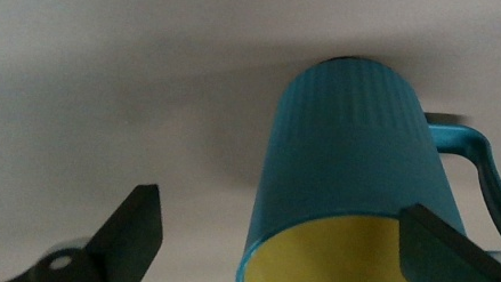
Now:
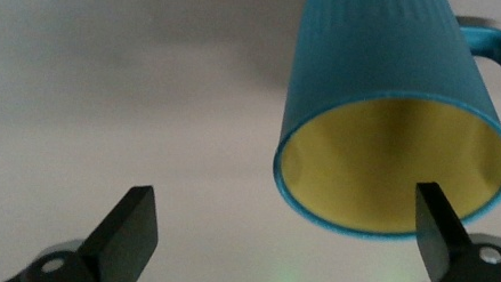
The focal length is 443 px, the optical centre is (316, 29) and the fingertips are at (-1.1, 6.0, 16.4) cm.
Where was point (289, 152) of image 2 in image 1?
[252, 269]
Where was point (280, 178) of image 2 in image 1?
out of view
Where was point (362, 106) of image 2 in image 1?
[326, 224]
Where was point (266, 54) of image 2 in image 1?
[237, 152]
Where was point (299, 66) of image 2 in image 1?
[267, 175]
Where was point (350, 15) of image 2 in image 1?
[318, 122]
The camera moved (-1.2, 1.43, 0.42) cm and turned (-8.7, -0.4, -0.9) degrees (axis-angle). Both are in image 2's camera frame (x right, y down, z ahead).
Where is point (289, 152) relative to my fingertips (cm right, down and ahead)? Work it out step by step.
Same point in image 1: (252, 269)
Lens distortion: small
Corrected for the turn = (252, 269) rotated by (8.7, 0.4, 0.9) degrees = (256, 187)
Parallax in y = 187 - 152 = 35 px
Pixels from centre = 187 - 29 = 158 px
Depth = (focal length × move down - pixels from centre × move ahead) / parallax = (443 × 1.43 - 158 × 0.42) / 35 = (633.49 - 66.36) / 35 = 567.13 / 35 = 16.2 cm
Right of the camera = (x - centre x) × depth / focal length = (289 - 316) × 16.2 / 443 = -1.0 cm
Down from the camera = (y - centre y) × depth / focal length = (152 - 29) × 16.2 / 443 = 4.5 cm
Offset = (right, down, depth) - fingertips = (-1.0, 4.5, 16.2) - (-1.1, 6.0, 16.4) = (0.1, -1.5, -0.2) cm
Would closing now pinch that exact spot? maybe
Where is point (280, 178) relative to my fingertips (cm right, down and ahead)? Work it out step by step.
Same point in image 1: out of view, so can't triangulate
Estimated depth ≈ 15.7 cm
Right of the camera = (x - centre x) × depth / focal length = (280 - 316) × 15.7 / 443 = -1.3 cm
Down from the camera = (y - centre y) × depth / focal length = (178 - 29) × 15.7 / 443 = 5.3 cm
Offset = (right, down, depth) - fingertips = (-1.3, 5.3, 15.7) - (-1.1, 6.0, 16.4) = (-0.2, -0.7, -0.7) cm
Would closing now pinch that exact spot? yes
